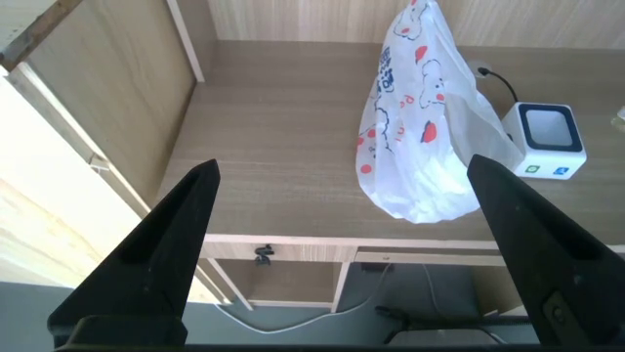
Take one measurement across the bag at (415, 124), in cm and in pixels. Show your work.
True size ≈ 28.3 cm
Edges: (379, 59), (465, 214)
Apparent size = √((465 − 379)² + (214 − 59)²) = 177 px
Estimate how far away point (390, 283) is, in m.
1.137
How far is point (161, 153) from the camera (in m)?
0.554
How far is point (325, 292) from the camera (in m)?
1.011
